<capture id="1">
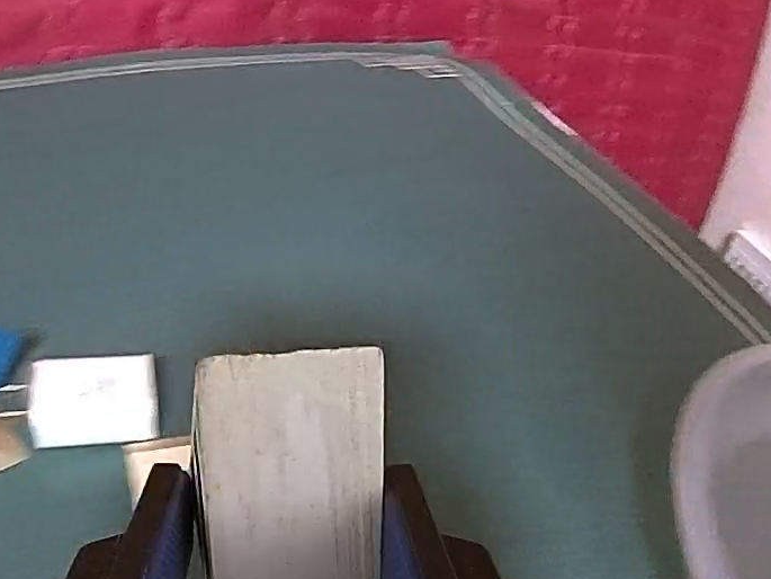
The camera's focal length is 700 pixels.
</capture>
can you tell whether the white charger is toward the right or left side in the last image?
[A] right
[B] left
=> [B]
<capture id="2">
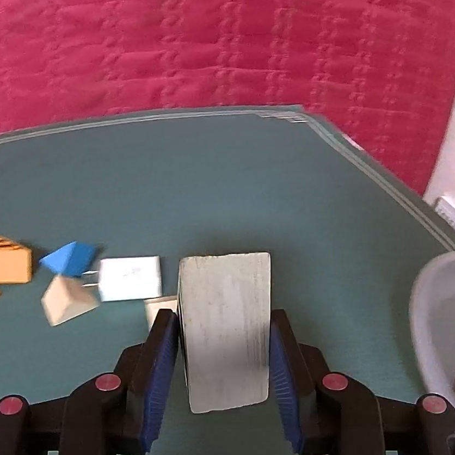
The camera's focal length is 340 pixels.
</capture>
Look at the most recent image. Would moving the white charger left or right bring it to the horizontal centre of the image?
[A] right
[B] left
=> [A]
